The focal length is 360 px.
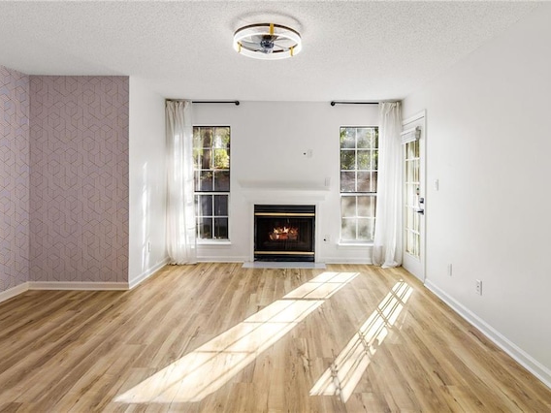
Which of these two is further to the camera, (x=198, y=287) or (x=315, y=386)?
(x=198, y=287)

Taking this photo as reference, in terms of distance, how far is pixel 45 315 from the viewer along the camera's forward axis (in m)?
3.38

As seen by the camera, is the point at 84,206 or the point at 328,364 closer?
the point at 328,364

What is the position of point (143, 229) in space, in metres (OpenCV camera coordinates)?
(-1.70, 0.29, 4.65)

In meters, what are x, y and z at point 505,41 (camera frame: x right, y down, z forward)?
(1.78, -1.28, 2.79)

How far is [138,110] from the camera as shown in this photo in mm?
4481

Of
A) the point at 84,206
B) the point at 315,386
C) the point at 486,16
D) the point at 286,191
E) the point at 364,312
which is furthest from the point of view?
the point at 286,191

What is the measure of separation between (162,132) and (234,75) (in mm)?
1751

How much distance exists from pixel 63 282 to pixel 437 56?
15.5ft

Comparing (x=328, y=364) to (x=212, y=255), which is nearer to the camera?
(x=328, y=364)

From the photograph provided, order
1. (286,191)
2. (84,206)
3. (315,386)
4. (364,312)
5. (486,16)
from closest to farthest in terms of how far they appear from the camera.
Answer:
(315,386), (486,16), (364,312), (84,206), (286,191)

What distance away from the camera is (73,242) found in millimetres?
4233

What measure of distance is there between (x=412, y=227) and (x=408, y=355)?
2.78 metres

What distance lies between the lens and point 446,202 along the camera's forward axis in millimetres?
3854

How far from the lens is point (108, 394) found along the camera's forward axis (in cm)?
209

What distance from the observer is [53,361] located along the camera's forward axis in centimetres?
250

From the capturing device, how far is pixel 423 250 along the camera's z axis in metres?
4.53

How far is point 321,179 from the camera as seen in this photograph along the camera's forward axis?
5682 millimetres

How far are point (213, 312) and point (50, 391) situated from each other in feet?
5.02

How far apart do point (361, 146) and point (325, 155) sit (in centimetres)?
61

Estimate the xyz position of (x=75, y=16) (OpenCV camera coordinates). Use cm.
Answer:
(-151, -143, 272)

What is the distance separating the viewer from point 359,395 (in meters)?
2.09

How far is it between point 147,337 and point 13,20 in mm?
2689
